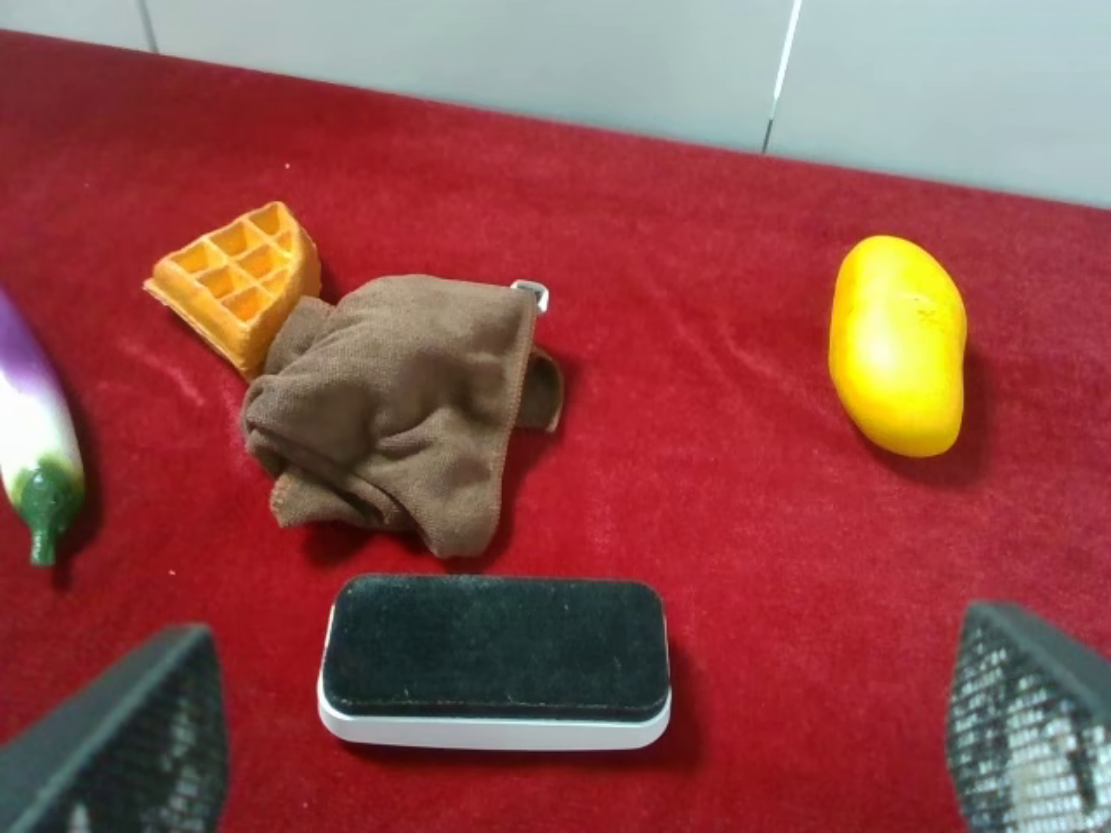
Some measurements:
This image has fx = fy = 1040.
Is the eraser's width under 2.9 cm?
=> No.
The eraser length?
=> Approximately 11.4 cm.
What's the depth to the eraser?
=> Approximately 34.5 cm.
